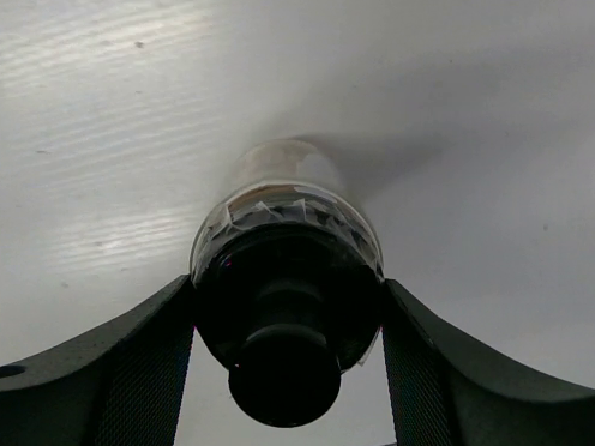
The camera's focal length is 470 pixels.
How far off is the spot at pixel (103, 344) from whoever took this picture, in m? The camera is 0.091 meters from the spot at pixel (103, 344).
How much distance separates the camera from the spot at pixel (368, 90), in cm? About 24.6 centimeters.
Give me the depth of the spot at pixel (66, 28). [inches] Approximately 9.1 inches.
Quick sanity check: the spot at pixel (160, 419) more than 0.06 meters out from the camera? yes
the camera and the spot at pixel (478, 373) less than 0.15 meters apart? yes
